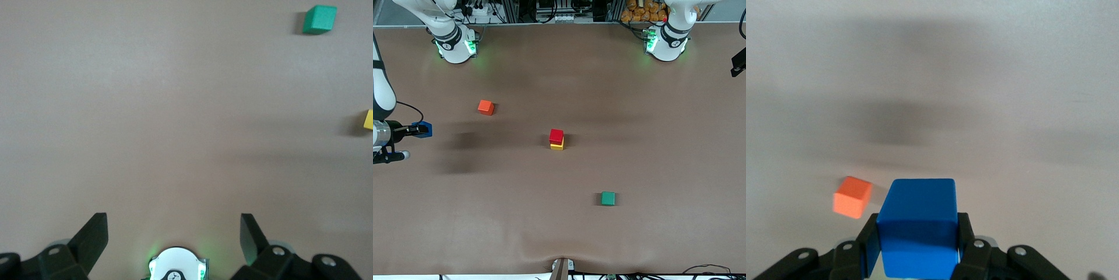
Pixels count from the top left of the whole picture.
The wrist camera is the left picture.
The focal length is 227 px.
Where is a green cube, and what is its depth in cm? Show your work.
Position in the image: (320, 19)
Edge pixels: (305, 18), (334, 22)
Size in pixels = sqrt((334 - 305)^2 + (22 - 18)^2) = 29 px
Physical size: about 6.6 cm
Distance = focal length * physical size / size in pixels = 227 * 6.6 / 29 = 51.7 cm
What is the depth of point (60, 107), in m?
0.657
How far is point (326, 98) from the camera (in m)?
0.610
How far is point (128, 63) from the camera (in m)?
0.617
